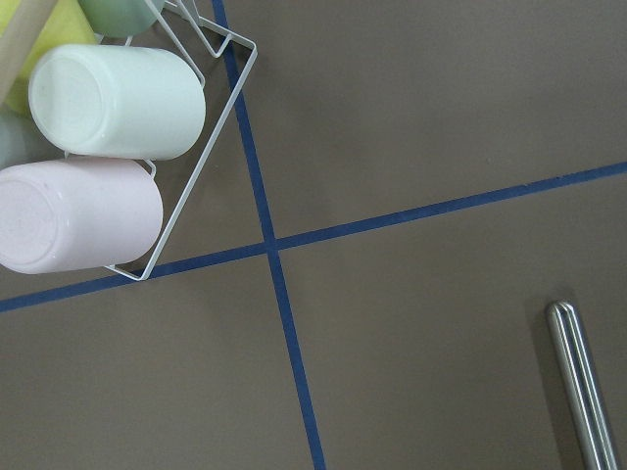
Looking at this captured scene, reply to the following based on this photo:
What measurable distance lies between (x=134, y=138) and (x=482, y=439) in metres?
0.365

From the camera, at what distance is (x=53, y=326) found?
38.5cm

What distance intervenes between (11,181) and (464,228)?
336 mm

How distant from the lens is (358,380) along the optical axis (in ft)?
1.288

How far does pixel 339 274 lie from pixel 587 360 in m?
0.223

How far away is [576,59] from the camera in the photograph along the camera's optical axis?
41.7cm

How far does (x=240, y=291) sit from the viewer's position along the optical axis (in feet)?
1.289

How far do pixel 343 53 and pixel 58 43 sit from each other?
23.5 cm

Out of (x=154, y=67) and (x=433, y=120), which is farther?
(x=433, y=120)

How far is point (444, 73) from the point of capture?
41.1cm

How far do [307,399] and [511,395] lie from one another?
0.179 metres

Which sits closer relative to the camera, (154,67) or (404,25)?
(154,67)

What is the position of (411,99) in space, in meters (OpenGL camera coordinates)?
(0.088, 0.124, -0.409)

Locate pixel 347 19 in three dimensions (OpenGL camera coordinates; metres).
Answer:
(0.030, 0.197, -0.410)

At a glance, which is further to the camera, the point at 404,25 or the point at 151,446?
the point at 404,25

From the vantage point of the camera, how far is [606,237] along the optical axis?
409 millimetres

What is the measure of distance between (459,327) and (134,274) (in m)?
0.285

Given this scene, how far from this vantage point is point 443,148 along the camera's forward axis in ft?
1.337

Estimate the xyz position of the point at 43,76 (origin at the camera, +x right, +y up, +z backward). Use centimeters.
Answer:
(-14.4, 8.6, -24.2)

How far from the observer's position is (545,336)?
1.317 feet

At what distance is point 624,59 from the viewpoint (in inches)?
16.50
